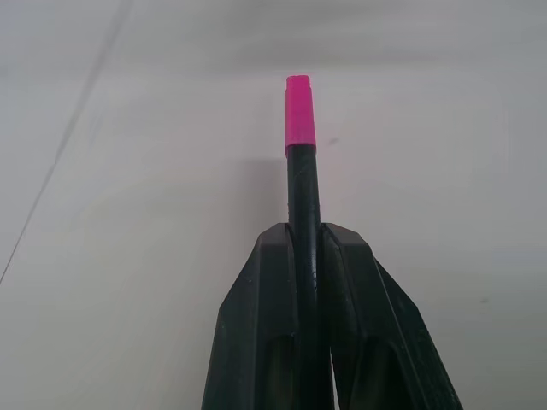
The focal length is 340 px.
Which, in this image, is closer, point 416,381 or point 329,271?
point 416,381

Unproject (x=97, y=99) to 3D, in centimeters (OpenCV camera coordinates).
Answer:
(-11.1, -6.7, 21.0)

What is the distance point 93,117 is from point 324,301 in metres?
0.190

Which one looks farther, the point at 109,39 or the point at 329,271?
the point at 109,39

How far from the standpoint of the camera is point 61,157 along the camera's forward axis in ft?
0.624

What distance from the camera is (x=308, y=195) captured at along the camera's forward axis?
94 millimetres

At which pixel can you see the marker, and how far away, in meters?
(303, 214), 0.091 meters

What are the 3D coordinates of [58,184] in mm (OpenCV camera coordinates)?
(-115, -12, 179)

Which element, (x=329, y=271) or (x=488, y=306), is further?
(x=488, y=306)

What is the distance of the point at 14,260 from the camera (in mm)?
158

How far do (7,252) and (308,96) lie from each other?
16.0 cm

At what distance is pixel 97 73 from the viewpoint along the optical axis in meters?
0.224

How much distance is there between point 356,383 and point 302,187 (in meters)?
0.051

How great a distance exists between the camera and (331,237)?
80mm

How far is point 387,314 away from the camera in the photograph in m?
0.061

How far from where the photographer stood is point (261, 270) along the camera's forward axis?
6.9 centimetres

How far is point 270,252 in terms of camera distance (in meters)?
0.073

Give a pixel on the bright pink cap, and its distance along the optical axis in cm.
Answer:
(299, 112), 10.9 cm
